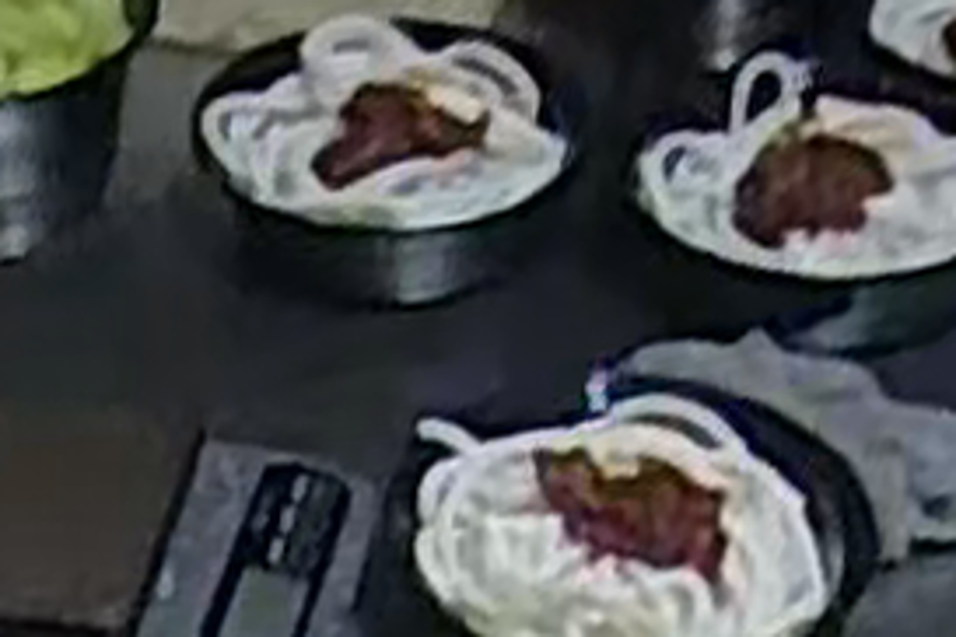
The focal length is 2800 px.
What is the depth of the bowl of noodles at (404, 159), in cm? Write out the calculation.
Edge pixels: (192, 159), (578, 159)
Physical span ≈ 16.9 cm
Span in pixels = 578 - 192 = 386 px
Distance from the camera = focal length × physical span / span in pixels = 2800 × 16.9 / 386 = 122.6 cm
